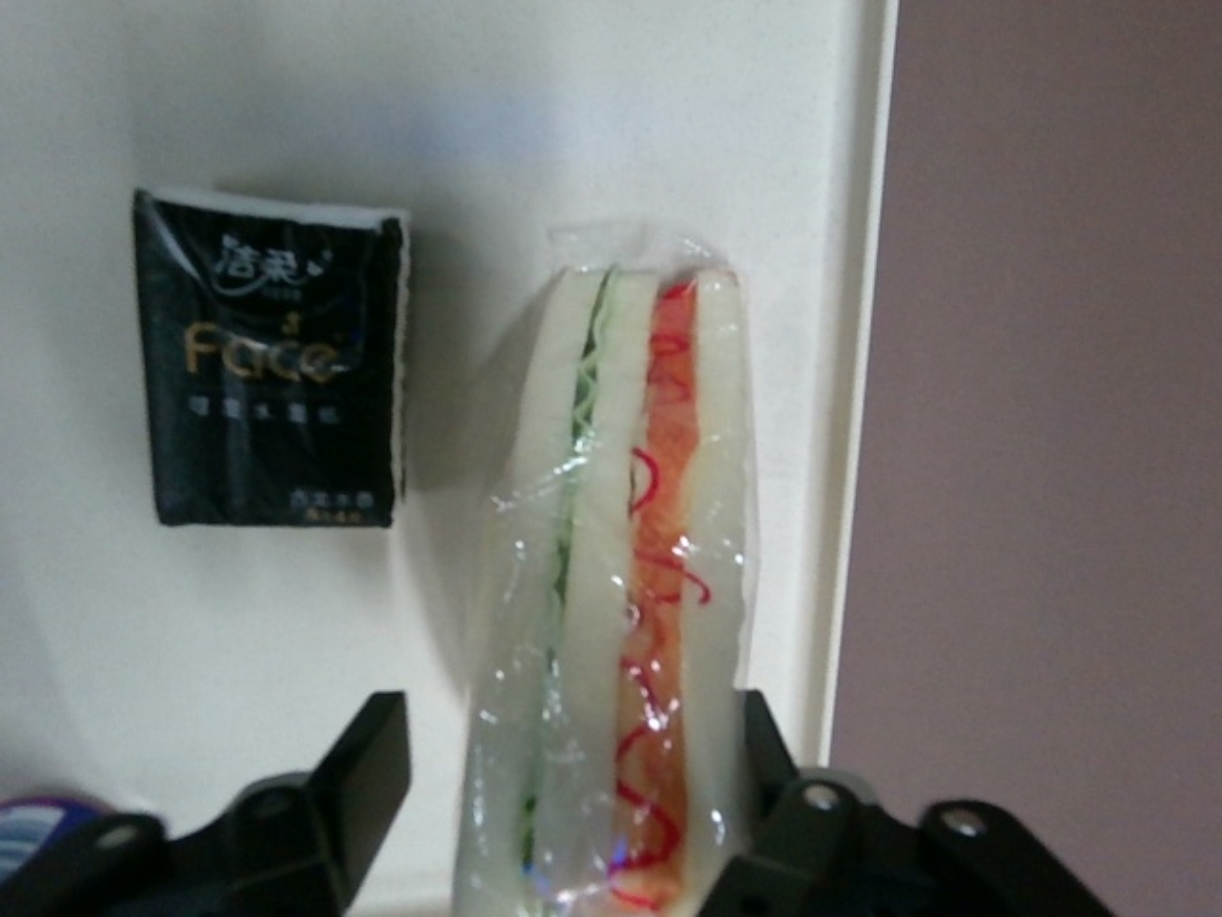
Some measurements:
**Question:** Which is closer to the camera if you compare the sandwich and the black tissue pack? Answer in a sentence.
**Answer:** That's the sandwich.

**Question:** Not the length, the width: how wide is the black tissue pack, in cm? Tell me briefly.
**Answer:** Maybe 5.3 cm.

